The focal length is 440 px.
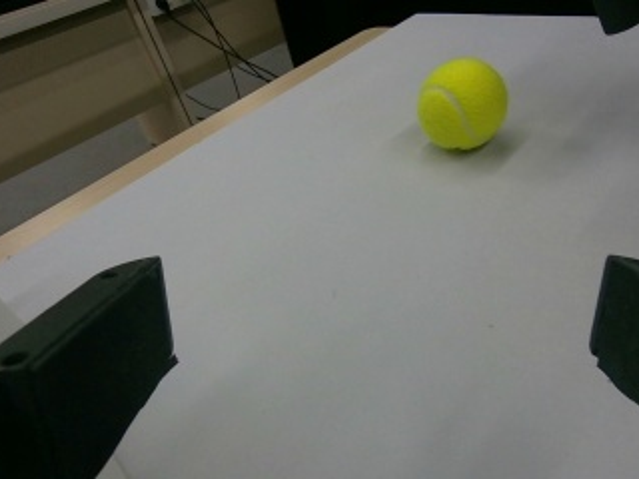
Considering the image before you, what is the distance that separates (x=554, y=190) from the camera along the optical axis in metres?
0.29

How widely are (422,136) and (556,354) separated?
23.2cm

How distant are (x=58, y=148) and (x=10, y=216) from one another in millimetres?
629

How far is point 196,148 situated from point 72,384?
420 mm

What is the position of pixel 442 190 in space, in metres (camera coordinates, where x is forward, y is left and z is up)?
(0.314, -0.091, 0.036)

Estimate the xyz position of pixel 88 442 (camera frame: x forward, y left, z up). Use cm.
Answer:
(6.8, 3.5, -3.1)

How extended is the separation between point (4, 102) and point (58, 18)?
0.32 meters

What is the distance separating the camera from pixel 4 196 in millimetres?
1921

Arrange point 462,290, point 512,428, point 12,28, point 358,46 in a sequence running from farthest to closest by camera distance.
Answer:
point 12,28 > point 358,46 > point 462,290 > point 512,428

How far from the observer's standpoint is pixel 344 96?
481mm

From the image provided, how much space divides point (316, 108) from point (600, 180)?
288 millimetres

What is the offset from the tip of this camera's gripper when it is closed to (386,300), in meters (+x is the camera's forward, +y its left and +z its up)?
(0.135, -0.022, -0.027)

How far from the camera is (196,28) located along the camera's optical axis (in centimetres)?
166.1

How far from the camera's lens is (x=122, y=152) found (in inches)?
82.80

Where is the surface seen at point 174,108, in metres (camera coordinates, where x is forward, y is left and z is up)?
(1.744, 0.568, 0.516)

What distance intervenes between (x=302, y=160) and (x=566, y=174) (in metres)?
0.21

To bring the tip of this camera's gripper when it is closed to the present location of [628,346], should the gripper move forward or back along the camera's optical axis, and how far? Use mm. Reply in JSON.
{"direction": "back", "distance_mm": 34}

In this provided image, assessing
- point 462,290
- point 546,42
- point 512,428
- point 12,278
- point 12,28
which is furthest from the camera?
point 12,28

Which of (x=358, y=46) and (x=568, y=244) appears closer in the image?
(x=568, y=244)

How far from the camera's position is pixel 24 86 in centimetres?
143.4

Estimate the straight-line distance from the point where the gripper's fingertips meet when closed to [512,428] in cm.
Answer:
11.8

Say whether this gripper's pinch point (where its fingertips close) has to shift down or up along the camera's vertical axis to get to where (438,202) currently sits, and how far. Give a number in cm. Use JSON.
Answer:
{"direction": "up", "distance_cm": 3.4}

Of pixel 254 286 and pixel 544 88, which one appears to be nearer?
pixel 254 286

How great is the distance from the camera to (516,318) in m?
0.22

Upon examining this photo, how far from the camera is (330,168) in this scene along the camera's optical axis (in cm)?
37.0

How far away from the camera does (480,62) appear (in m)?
0.31

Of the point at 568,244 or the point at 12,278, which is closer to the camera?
the point at 568,244
